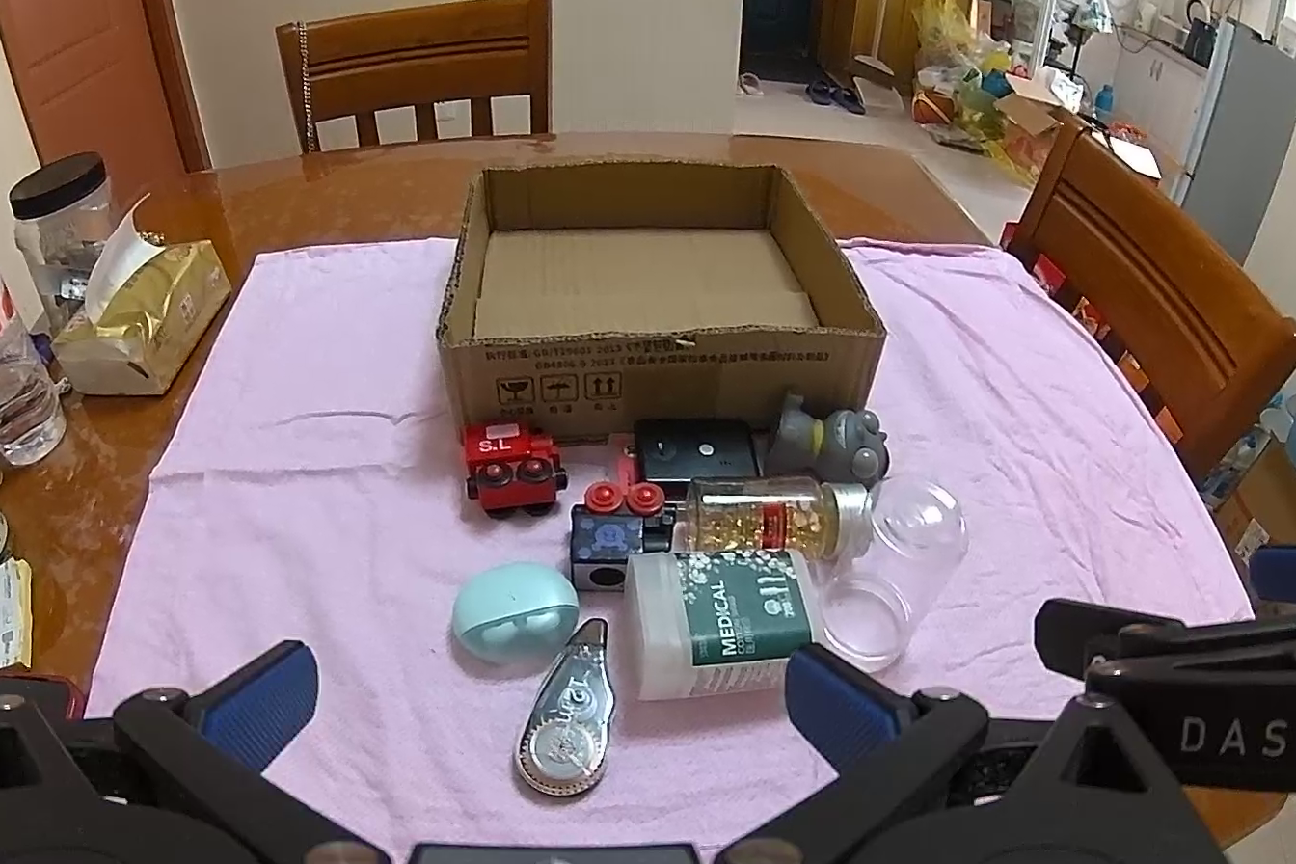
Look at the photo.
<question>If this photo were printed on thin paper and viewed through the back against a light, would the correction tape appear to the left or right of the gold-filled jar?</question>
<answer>right</answer>
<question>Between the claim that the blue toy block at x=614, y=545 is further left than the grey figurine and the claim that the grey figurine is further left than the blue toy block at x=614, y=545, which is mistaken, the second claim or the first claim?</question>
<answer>the second claim</answer>
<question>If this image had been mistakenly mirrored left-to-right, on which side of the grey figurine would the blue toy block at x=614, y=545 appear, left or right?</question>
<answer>right</answer>
